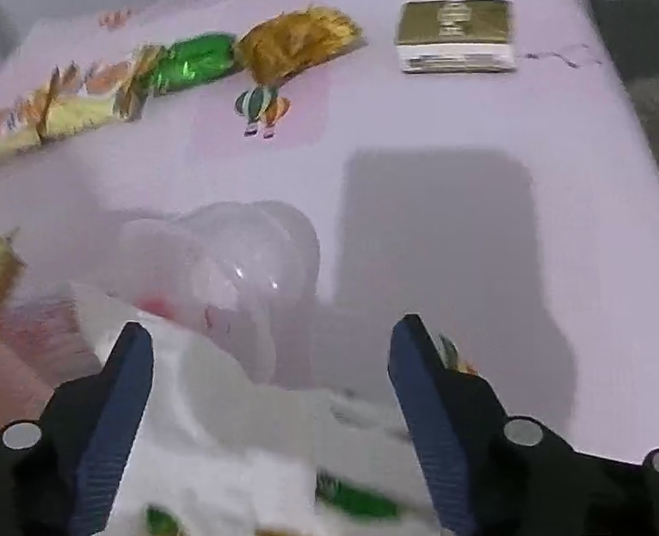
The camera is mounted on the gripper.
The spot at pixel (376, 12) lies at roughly 37 cm from the camera.
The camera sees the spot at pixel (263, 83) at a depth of 33 cm.
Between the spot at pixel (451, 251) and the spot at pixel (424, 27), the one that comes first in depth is the spot at pixel (451, 251).
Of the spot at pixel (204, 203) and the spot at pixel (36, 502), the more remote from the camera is the spot at pixel (204, 203).
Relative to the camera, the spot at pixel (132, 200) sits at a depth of 31 cm.
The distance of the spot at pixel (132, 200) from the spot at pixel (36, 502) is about 27 cm.
